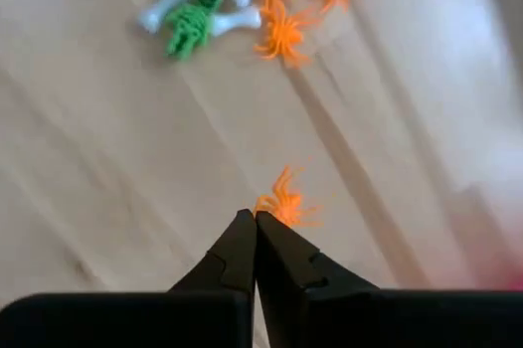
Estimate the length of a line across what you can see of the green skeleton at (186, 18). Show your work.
True size ≈ 1.9 cm
Endpoints: (170, 12), (209, 28)
Apparent size = √((209 − 170)² + (28 − 12)²) = 42 px
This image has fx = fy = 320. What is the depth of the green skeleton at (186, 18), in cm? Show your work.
Distance = focal length × true size ÷ apparent size = 320 × 1.9 ÷ 42 = 14.5 cm
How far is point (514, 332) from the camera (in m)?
0.035
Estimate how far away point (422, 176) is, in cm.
18.3
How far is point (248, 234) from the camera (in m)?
0.084
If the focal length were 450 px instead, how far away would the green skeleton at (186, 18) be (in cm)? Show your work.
Distance = focal length × true size ÷ apparent size = 450 × 1.9 ÷ 42 = 20.4 cm
